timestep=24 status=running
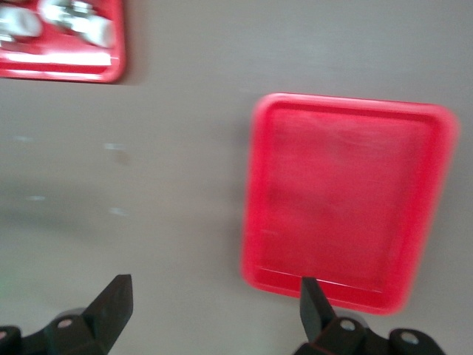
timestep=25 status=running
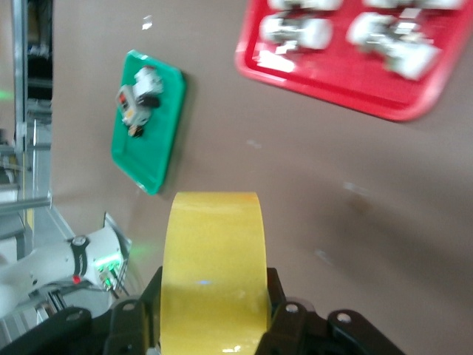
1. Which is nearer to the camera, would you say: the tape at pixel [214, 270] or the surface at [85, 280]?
The tape at pixel [214, 270]
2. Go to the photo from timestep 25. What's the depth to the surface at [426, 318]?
Around 398 mm
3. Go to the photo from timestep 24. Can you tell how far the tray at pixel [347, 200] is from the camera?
Around 451 mm
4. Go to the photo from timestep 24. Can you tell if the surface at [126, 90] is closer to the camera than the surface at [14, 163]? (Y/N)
Y
